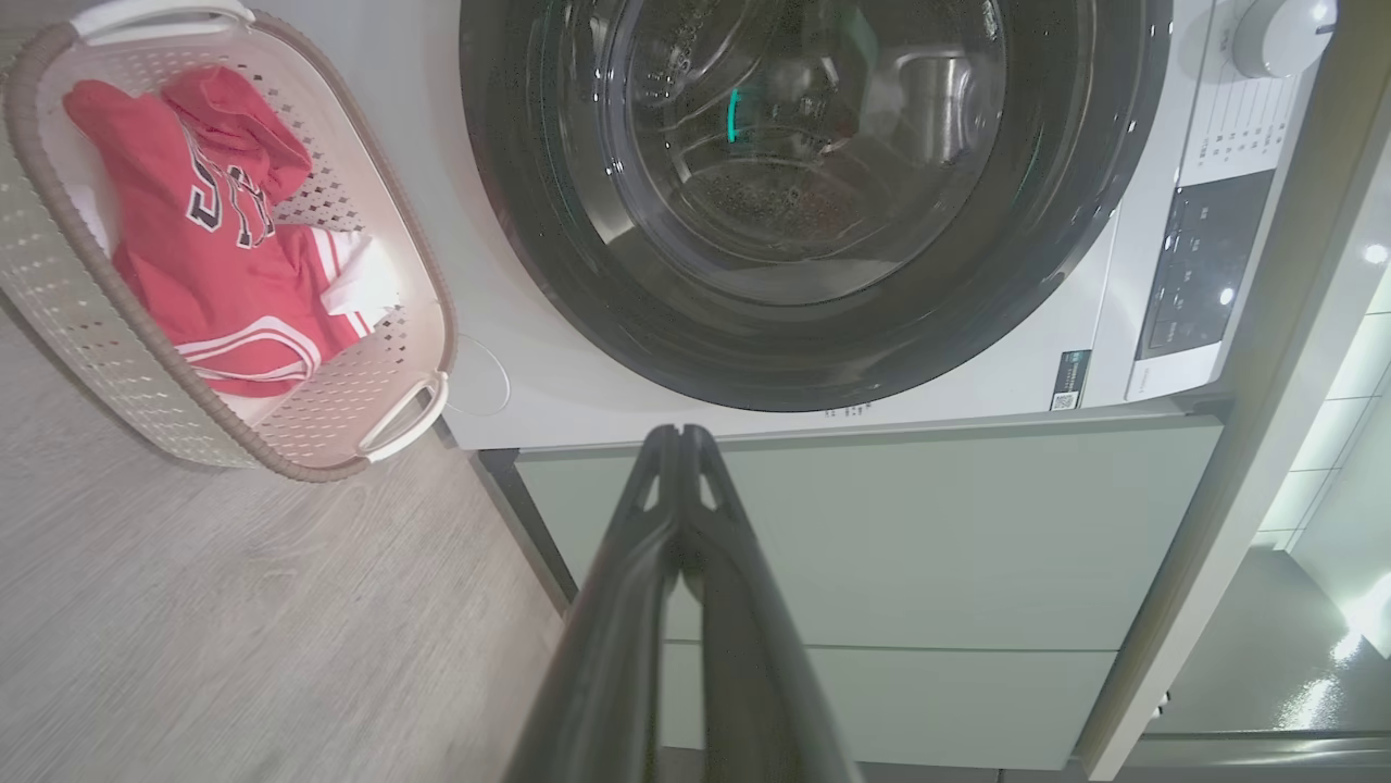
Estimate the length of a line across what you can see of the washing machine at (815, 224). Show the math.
True span ≈ 70.4 cm
Edges: (475, 224), (1265, 224)
Span in pixels = 1265 − 475 = 790 px
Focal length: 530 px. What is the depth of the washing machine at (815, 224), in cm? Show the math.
Distance from the camera = focal length × true span ÷ span in pixels = 530 × 70.4 ÷ 790 = 47.2 cm
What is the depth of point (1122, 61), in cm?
32.8
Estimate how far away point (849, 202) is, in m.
0.470
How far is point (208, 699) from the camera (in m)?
0.417
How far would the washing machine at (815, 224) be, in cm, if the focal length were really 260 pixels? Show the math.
Distance from the camera = focal length × true span ÷ span in pixels = 260 × 70.4 ÷ 790 = 23.2 cm
